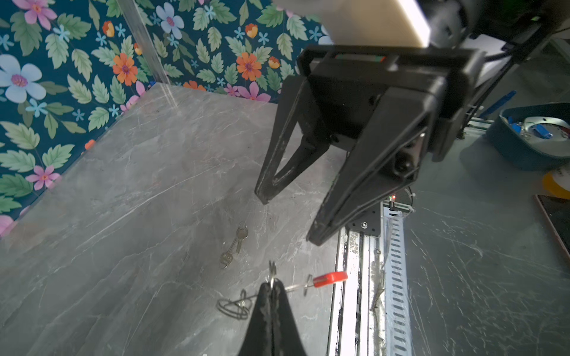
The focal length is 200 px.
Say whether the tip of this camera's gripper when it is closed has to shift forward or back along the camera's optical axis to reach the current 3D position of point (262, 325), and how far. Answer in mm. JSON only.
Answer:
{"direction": "back", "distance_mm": 27}

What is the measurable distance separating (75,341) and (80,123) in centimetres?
51.0

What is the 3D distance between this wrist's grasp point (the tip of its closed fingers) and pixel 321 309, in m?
0.319

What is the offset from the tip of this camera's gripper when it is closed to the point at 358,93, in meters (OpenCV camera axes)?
(0.048, -0.096, 0.016)

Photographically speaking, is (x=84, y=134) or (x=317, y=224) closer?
(x=317, y=224)

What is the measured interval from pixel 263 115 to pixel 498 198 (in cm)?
61.7

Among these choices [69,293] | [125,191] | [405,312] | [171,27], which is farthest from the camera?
[171,27]

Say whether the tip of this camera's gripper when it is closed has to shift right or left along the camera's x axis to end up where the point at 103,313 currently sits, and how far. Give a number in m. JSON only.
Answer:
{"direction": "left", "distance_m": 0.303}

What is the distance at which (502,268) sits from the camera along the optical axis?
379 millimetres

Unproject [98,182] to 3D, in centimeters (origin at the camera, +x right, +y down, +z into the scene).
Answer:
(-44.4, 0.4, 50.5)

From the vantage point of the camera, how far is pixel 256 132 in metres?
0.588

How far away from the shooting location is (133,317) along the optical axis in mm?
352

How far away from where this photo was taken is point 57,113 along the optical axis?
0.510m

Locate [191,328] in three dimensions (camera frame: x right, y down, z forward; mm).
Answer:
(-139, 239, 342)

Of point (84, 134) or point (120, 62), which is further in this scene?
point (120, 62)

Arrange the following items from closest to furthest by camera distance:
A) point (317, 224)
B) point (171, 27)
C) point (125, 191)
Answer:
1. point (317, 224)
2. point (125, 191)
3. point (171, 27)

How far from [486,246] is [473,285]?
0.090 metres

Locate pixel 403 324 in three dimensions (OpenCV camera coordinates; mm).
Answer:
(222, 230, 337)

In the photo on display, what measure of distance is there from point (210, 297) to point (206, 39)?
2.225 feet

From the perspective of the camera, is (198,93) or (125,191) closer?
(125,191)

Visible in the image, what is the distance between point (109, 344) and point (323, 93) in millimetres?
481

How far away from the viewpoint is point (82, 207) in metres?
0.468

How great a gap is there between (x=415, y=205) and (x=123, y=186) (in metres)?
0.699

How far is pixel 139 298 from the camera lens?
368mm

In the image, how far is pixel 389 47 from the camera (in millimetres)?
107

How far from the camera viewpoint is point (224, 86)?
0.742 metres

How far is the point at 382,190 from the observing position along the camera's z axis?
0.121 m
